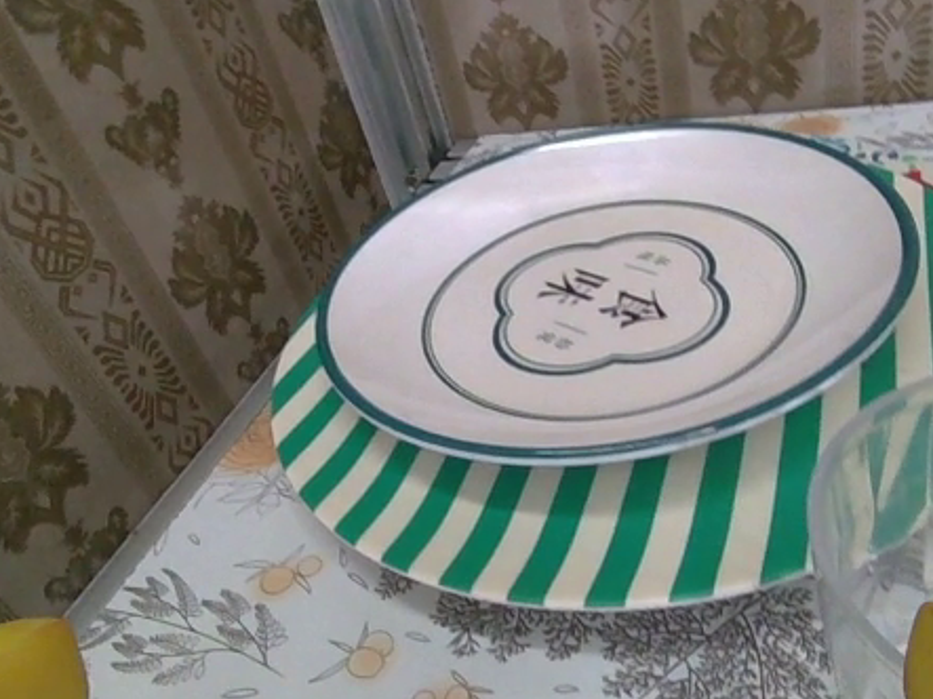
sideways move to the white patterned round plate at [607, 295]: 1.8 inches right
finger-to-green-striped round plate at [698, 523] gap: 5.2 inches
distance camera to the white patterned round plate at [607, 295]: 11.6 inches
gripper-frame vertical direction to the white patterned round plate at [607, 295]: down
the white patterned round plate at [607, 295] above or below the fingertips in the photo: above
